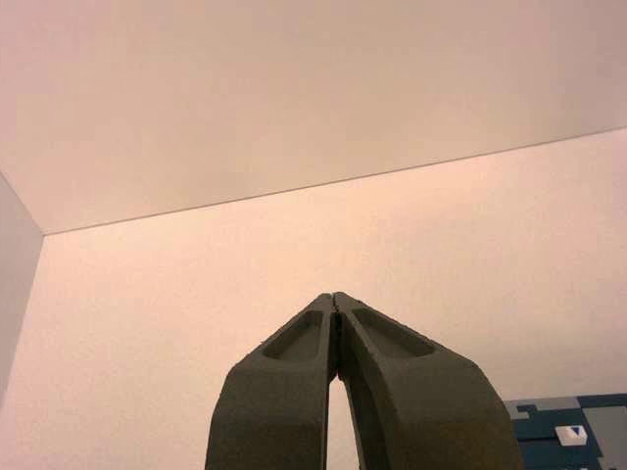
camera range to pixel <301, 95> - 0.554 meters
camera range to pixel <12, 339> - 0.506 meters
camera range to pixel <269, 263> - 0.572 meters
camera range to pixel <167, 84> - 0.503 meters
camera range to pixel <167, 218> - 0.634 meters
camera range to pixel <580, 287> - 0.532 meters
